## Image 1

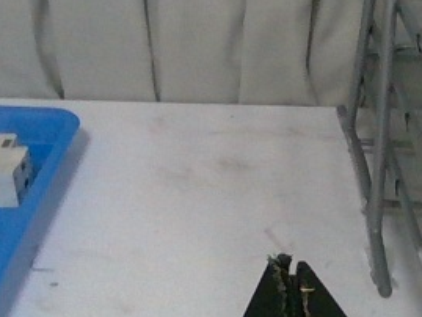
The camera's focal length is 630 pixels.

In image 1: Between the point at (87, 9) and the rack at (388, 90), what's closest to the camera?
rack at (388, 90)

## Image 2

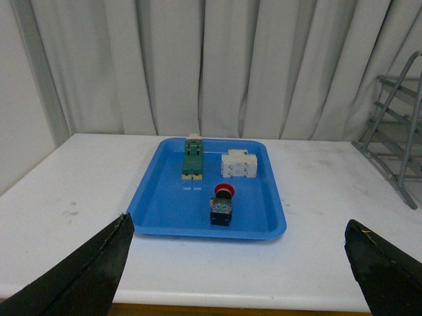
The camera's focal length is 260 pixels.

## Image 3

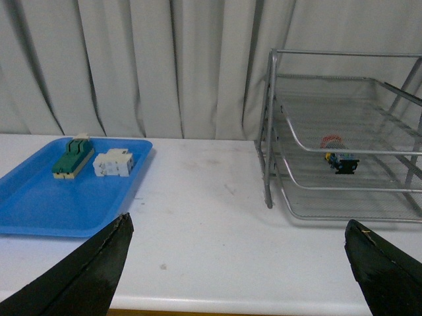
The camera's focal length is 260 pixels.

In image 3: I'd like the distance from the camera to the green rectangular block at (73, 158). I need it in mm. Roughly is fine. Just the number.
596

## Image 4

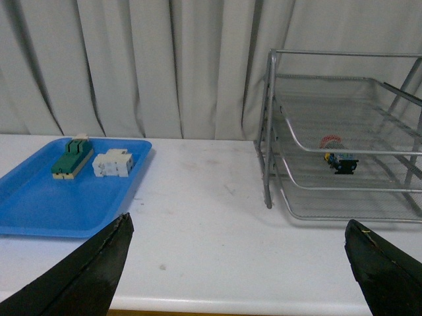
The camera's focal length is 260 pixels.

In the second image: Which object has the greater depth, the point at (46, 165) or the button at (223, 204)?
point at (46, 165)

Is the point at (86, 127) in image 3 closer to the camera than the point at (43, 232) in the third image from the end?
no

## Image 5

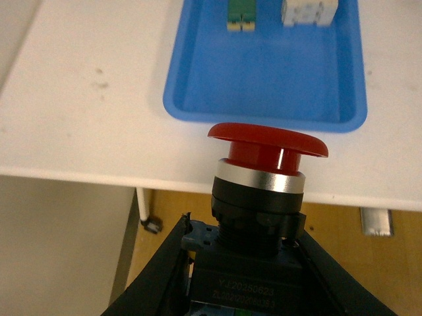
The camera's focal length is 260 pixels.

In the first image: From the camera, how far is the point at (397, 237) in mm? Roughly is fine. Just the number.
513

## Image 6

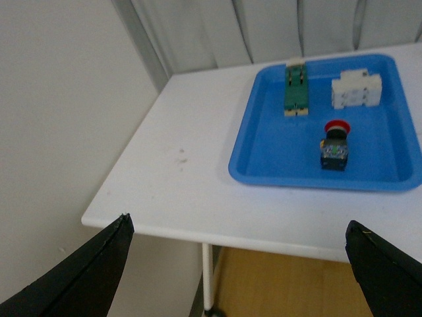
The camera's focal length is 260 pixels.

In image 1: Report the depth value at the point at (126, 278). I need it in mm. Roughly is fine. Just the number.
482

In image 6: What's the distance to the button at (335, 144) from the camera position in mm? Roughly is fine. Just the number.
385

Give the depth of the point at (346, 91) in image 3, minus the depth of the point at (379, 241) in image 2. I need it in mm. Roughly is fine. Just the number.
563

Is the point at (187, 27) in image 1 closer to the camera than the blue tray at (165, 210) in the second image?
no

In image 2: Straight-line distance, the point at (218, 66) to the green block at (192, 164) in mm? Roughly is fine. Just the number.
238

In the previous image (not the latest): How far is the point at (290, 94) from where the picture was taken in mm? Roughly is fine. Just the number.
385

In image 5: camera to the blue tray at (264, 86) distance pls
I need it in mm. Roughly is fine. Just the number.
393

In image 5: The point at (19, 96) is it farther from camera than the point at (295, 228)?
yes

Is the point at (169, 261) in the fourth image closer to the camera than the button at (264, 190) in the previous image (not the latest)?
no

